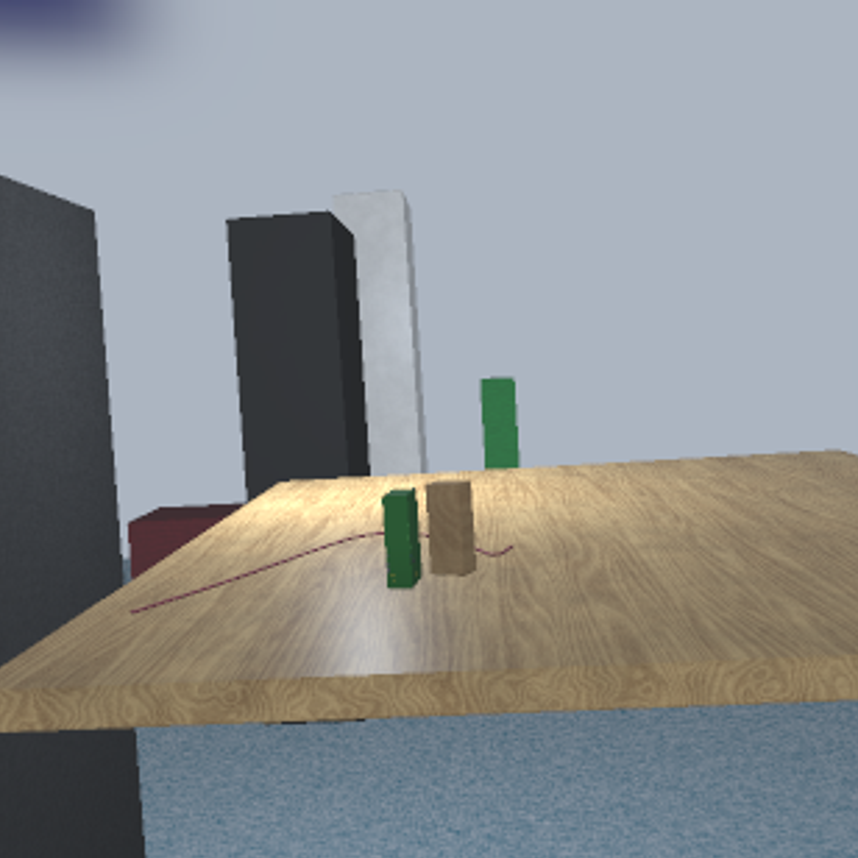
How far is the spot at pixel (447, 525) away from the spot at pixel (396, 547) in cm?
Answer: 6.8
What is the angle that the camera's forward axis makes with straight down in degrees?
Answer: 86
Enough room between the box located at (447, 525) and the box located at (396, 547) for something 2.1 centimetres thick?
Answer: no
